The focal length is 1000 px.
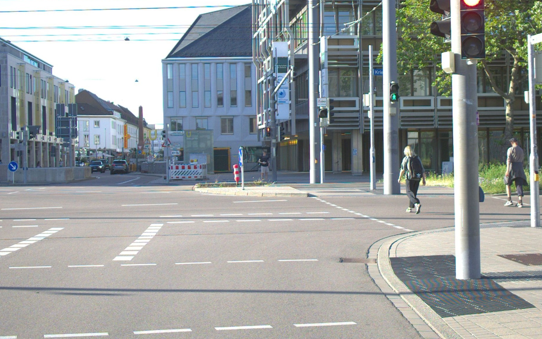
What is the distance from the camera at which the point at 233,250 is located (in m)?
14.9

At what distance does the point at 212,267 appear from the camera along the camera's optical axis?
1287cm

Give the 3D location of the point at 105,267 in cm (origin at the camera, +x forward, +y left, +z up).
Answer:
(1290, 212, -125)

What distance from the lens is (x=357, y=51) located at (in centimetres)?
6561

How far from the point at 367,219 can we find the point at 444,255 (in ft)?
23.9

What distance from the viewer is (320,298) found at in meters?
10.2

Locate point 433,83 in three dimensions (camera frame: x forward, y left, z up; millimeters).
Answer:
(67626, -10905, 5742)

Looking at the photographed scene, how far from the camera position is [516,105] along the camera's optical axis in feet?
205

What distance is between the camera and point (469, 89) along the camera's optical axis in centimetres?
6806

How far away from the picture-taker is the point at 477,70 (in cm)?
6229

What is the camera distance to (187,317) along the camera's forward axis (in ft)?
30.1

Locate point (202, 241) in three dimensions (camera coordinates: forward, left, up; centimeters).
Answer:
(1638, 111, -117)

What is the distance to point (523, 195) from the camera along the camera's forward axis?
81.8 feet

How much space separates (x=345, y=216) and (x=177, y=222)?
3.87m

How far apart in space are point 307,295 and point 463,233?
8.08 m

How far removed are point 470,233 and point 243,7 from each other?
21.5m

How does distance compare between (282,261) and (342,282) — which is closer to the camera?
(342,282)

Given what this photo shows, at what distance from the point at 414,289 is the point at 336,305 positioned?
1435mm

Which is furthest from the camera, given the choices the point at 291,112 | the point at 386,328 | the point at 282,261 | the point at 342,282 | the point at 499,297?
the point at 291,112

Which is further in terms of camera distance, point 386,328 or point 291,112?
point 291,112

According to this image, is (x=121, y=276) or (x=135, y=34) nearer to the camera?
(x=121, y=276)

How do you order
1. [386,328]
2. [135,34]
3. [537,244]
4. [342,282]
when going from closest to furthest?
[386,328] < [342,282] < [537,244] < [135,34]

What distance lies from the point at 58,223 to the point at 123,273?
337 inches
